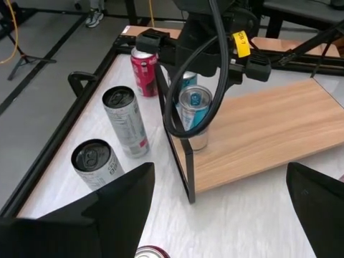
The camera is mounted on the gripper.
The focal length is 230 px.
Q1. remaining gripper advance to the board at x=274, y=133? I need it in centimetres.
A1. 36 centimetres

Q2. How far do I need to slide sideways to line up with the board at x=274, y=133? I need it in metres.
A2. right by 0.15 metres

